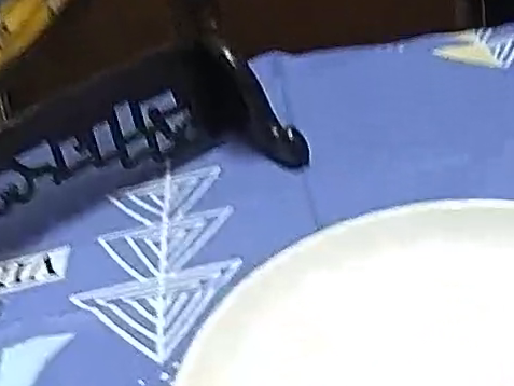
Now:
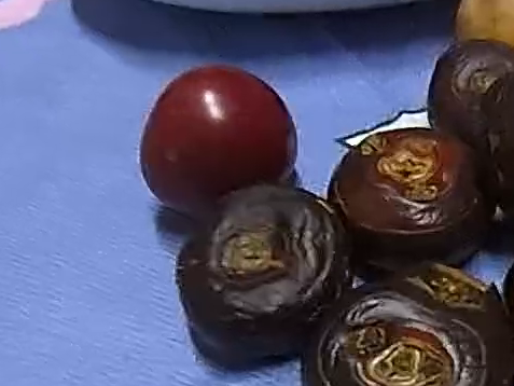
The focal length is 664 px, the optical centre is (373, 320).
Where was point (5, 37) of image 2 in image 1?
out of view
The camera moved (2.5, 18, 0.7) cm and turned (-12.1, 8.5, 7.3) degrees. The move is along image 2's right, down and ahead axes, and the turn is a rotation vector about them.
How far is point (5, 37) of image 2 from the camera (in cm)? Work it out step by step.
In image 1: out of view, so can't triangulate
Depth ≈ 24.9 cm
